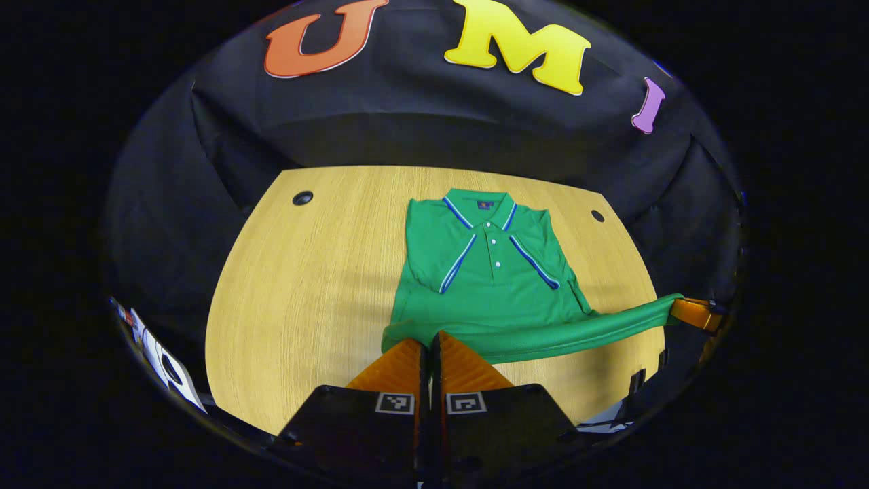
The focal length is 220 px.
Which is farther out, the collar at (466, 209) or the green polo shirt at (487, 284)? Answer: the collar
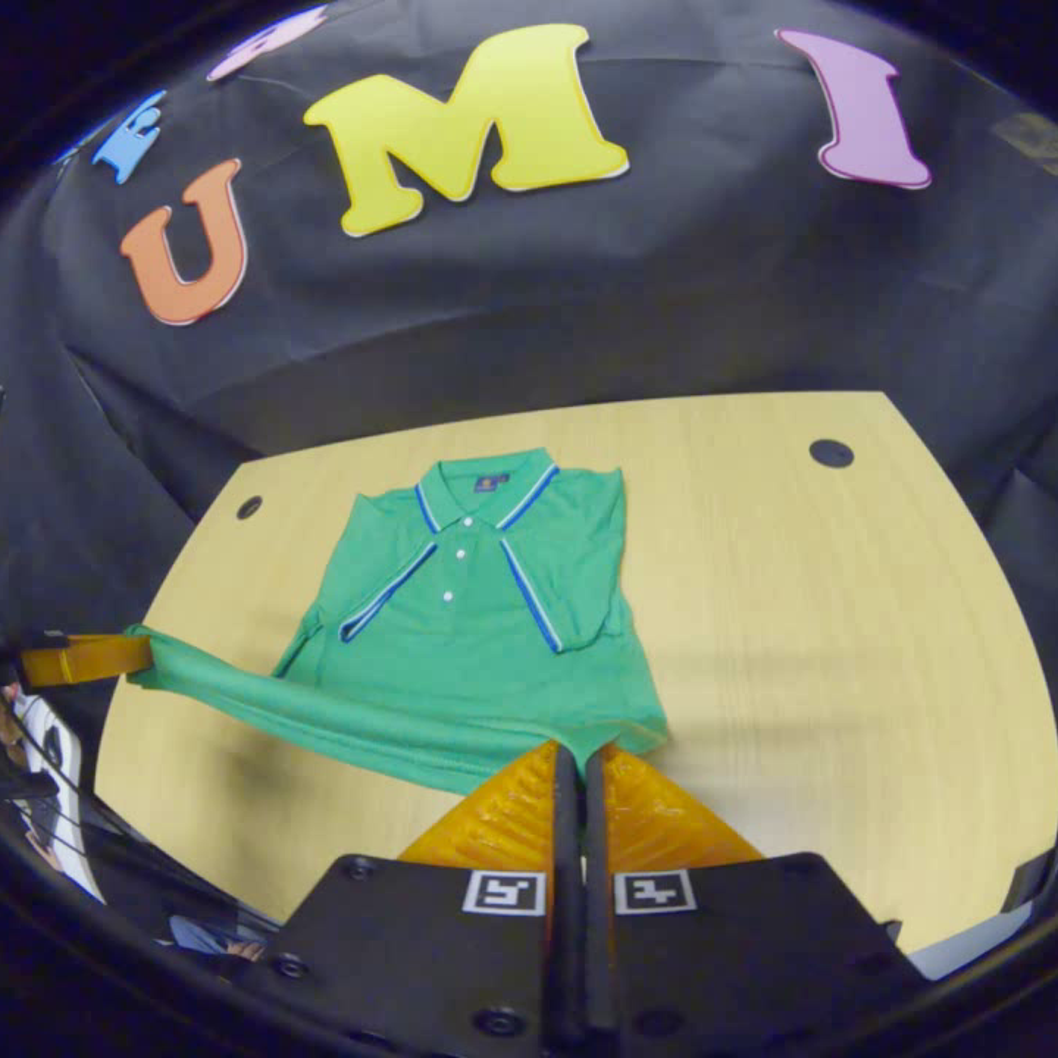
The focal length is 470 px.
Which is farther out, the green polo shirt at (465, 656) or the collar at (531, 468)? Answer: the collar
